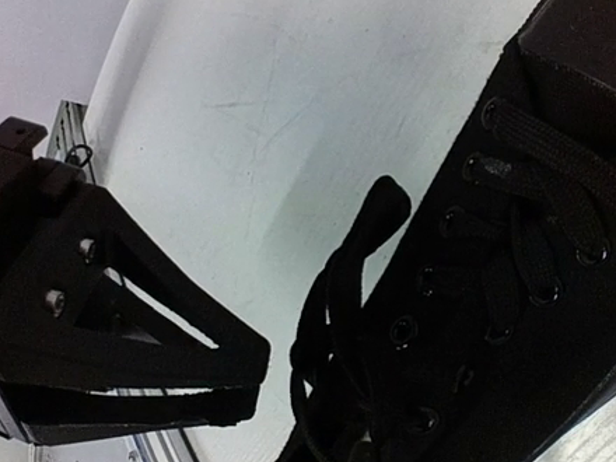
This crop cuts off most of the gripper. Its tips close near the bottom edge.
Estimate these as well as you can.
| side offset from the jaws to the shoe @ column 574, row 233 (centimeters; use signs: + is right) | 4 |
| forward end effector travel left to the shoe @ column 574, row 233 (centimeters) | 4 |
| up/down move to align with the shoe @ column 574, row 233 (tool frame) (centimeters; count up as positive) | 3 |
